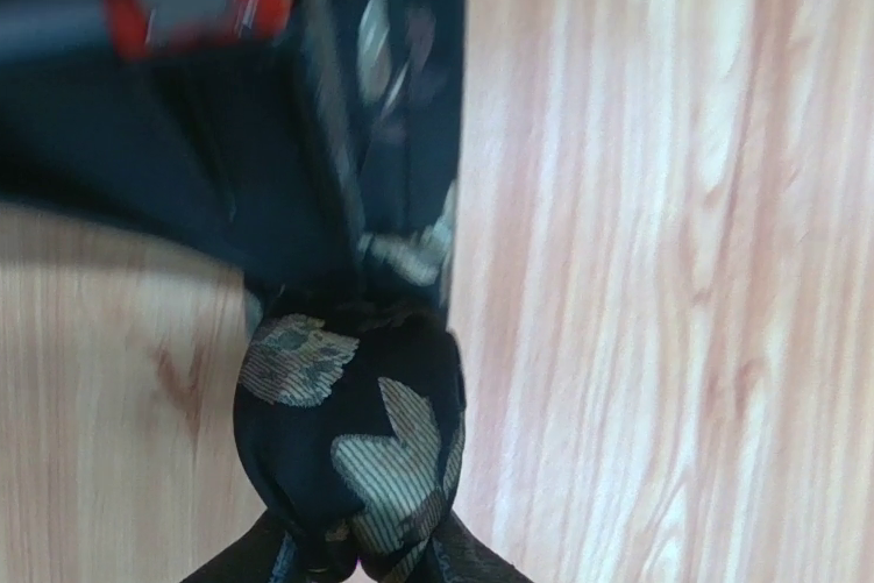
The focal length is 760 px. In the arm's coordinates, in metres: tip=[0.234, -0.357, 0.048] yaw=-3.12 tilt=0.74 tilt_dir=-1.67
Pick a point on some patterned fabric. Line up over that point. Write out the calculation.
Patterned fabric: pixel (352, 372)
Where the gripper would land: (361, 495)
Gap right in the picture ≈ -0.004 m
Gap up in the picture ≈ 0.027 m
Picture right, in the arm's axes = (cos(yaw), sin(yaw)) = (cos(-3.12), sin(-3.12)) = (-1.000, -0.022)
Picture up, in the arm's axes = (-sin(yaw), cos(yaw)) = (0.022, -1.000)
Move = gap right × picture right + gap up × picture up = -0.004 × (-1.000, -0.022) + 0.027 × (0.022, -1.000) = (0.005, -0.027) m
New position = tip + move = (0.234, -0.357) + (0.005, -0.027) = (0.239, -0.384) m
Distance to move = √(0.005² + (-0.027)²) = 0.027 m
Lined up before the move (within 0.02 m)? 0.027 ≥ 0.02, so no
